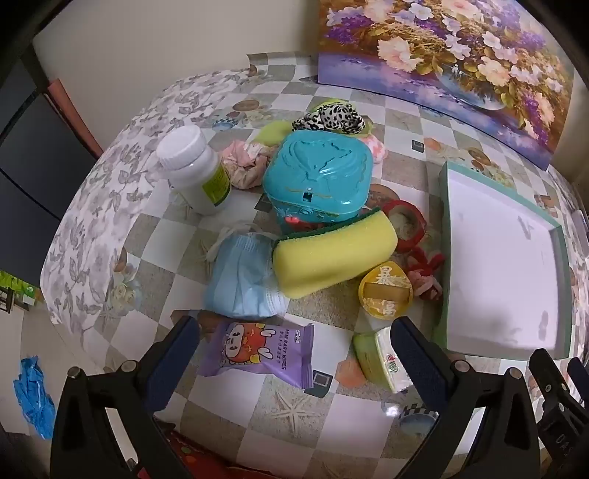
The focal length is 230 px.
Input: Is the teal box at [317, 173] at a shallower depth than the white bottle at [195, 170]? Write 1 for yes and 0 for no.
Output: 1
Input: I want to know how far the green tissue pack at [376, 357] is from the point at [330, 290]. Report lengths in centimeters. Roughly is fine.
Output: Approximately 8 centimeters.
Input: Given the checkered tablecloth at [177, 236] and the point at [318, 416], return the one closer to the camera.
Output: The point at [318, 416].
